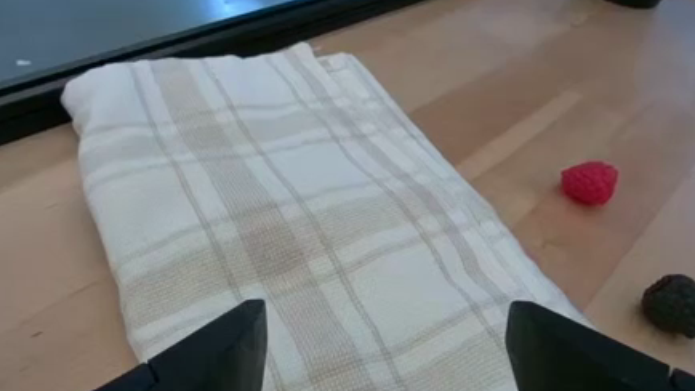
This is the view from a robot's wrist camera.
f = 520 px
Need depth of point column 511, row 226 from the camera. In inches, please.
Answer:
10.6 inches
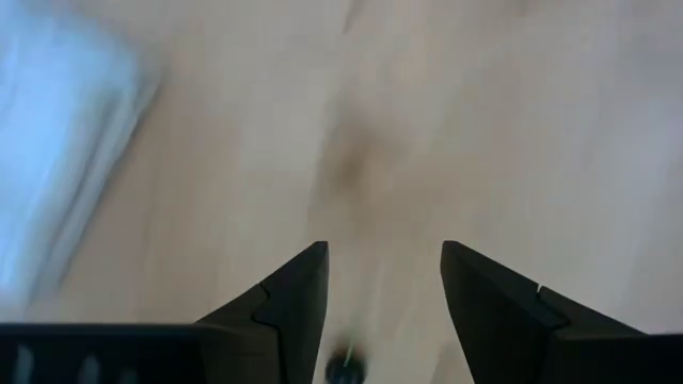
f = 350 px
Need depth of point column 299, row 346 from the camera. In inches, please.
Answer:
3.2 inches
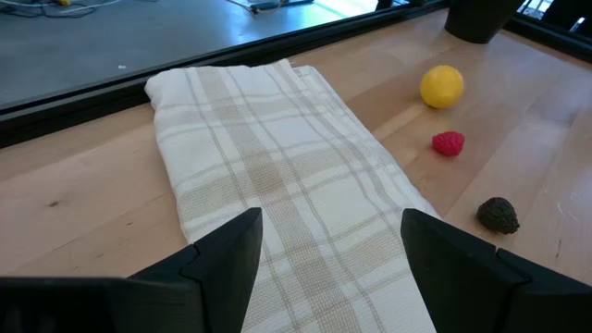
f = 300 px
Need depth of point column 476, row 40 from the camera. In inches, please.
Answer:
19.9 inches
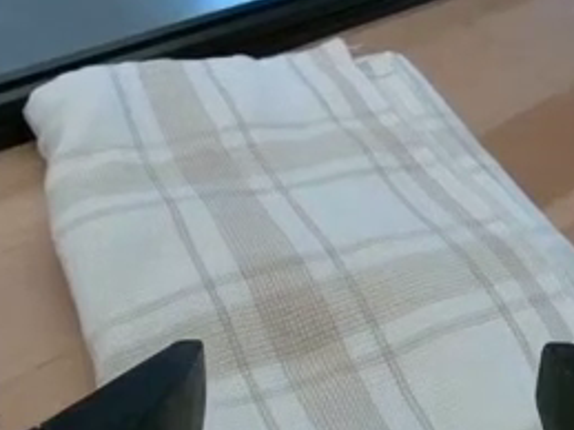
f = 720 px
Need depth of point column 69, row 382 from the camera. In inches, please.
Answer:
8.3 inches
